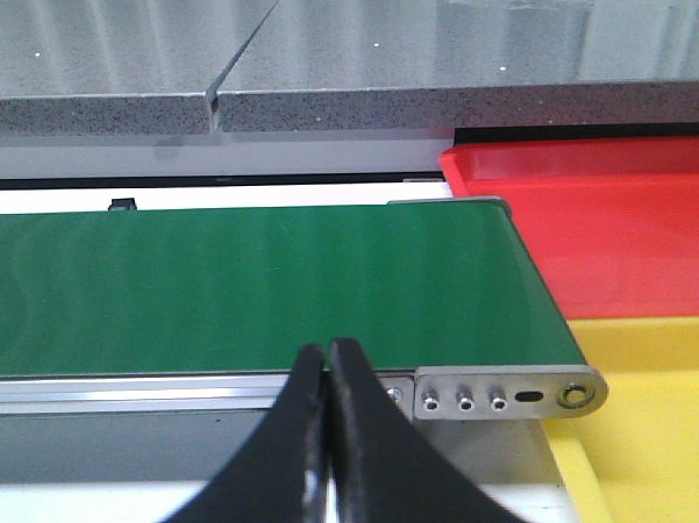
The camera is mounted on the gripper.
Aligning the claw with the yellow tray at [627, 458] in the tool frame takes 0.15 metres to the right and 0.13 metres down.
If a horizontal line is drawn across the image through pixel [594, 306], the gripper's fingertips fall below it.
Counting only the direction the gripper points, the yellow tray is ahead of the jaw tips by 0.13 metres.
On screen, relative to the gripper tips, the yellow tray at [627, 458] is lower.
